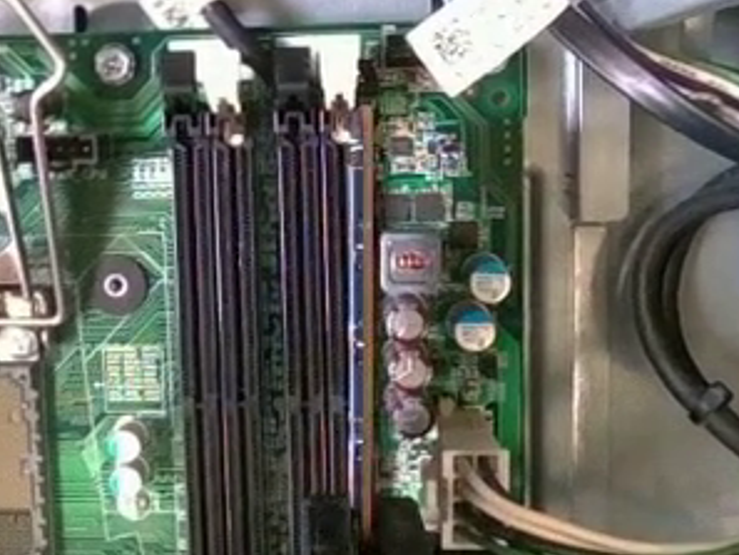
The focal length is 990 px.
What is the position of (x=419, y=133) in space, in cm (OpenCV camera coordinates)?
(0.9, -2.8, 19.1)

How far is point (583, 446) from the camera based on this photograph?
21.3 cm

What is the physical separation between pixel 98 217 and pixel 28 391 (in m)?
0.038

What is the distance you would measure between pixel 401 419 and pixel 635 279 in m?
0.057

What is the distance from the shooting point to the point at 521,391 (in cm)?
20.1

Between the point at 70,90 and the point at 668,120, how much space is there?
0.361ft

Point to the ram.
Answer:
(367,474)

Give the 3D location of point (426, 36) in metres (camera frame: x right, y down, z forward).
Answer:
(0.009, -0.040, 0.160)

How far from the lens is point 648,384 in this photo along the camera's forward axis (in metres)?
0.213

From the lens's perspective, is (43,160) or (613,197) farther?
(613,197)

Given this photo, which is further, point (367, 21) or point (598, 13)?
point (367, 21)

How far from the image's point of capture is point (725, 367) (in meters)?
0.215

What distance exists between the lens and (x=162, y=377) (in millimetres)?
197

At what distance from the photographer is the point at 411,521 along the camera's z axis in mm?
155

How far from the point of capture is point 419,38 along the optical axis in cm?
16.0

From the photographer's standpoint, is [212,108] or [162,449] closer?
[212,108]

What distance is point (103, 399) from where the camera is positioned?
0.197 m

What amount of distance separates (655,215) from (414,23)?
6.3 cm
